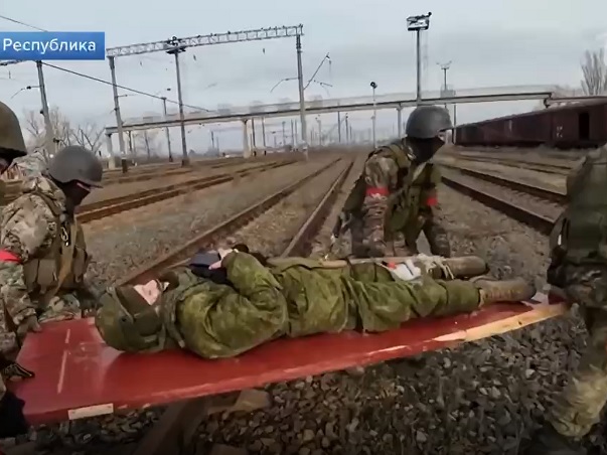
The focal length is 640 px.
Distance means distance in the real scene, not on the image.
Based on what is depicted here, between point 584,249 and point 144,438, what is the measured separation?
2.41 meters

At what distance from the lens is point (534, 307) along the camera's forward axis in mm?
3400

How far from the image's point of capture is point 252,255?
10.4 feet

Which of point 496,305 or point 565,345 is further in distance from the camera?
point 565,345

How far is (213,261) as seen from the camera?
3169 mm

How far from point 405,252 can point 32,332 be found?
10.6 ft

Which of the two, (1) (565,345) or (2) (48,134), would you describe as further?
(2) (48,134)

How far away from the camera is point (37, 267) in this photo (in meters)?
3.85

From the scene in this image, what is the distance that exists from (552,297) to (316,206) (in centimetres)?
1099

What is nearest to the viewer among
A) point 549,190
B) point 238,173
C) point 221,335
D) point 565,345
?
point 221,335

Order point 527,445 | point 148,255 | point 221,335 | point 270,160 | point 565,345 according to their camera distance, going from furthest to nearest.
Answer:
point 270,160, point 148,255, point 565,345, point 527,445, point 221,335

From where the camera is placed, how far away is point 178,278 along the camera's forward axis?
3.09 meters

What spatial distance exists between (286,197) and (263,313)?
14.8 m

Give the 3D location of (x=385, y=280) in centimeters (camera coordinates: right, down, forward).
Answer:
(42, 27, 333)

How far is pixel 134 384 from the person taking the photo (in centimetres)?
258

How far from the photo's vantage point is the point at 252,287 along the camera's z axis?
2.94 metres

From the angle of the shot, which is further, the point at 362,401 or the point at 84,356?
the point at 362,401

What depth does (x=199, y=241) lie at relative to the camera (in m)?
9.72

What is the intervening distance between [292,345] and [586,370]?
1455 mm

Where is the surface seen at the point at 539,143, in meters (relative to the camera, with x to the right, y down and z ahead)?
(12.88, -4.61, 36.17)

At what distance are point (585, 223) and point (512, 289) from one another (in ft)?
1.74

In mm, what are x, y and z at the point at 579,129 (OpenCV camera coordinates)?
(11927, -4256, 28706)

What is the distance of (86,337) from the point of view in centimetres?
323
